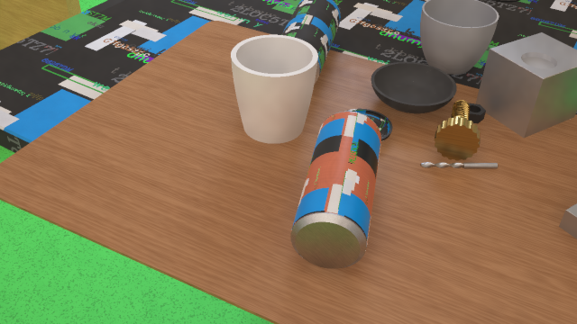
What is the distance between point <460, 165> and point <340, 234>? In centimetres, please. 17.3cm
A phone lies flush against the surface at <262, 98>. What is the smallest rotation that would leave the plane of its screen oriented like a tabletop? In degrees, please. 84 deg
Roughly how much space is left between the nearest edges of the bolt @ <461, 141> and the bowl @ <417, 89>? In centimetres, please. 0.6cm
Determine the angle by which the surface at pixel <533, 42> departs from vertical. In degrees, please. 90 deg
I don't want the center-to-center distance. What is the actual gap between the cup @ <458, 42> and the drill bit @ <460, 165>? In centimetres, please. 15.0cm
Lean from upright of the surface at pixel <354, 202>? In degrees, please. 58 deg
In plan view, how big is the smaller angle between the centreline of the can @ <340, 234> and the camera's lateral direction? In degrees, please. 79 deg
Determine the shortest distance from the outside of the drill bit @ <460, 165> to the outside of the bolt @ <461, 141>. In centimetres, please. 0.5cm
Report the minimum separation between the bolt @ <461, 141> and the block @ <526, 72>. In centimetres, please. 3.3cm
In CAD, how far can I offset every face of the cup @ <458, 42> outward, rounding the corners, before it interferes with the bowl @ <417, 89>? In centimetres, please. 2.2cm
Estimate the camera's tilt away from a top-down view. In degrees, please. 52 deg
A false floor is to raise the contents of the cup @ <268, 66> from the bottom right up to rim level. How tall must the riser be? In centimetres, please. 7.3cm
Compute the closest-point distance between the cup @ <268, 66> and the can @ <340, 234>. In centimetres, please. 2.8cm
